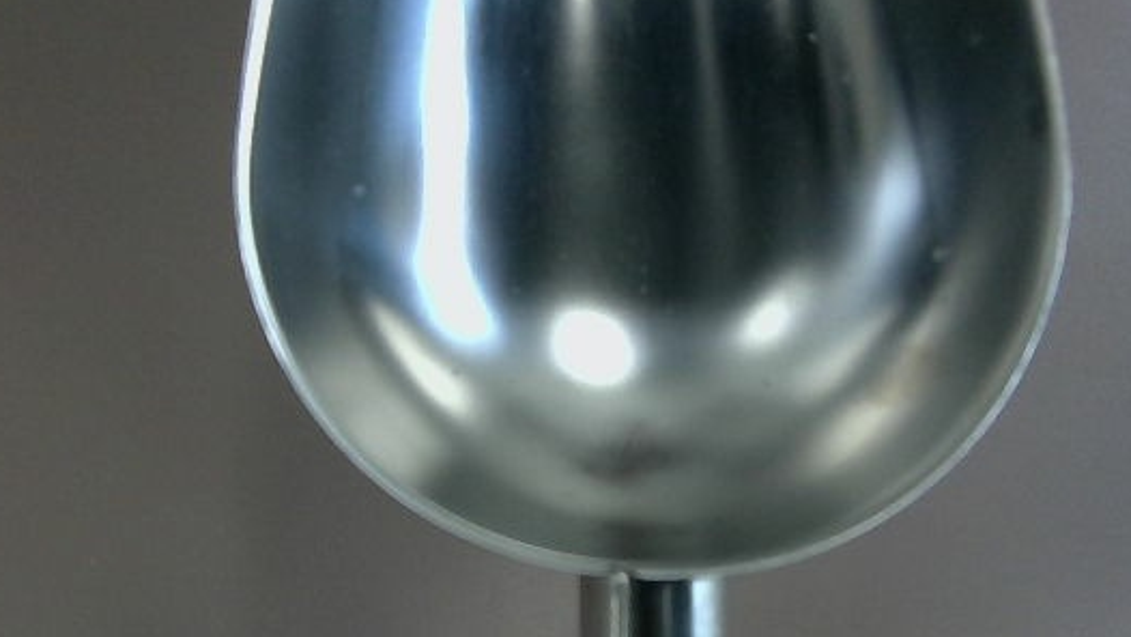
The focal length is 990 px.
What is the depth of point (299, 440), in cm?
34.2
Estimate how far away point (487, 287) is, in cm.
13.4
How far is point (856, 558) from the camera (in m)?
0.381
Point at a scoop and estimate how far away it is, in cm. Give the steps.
Pixel: (652, 196)
Endpoints: (304, 400), (1003, 400)
Apparent size = 1003 − 304 = 699 px
Actual size ≈ 9.1 cm
Distance from the camera = focal length × actual size / apparent size = 990 × 9.1 / 699 = 12.9 cm
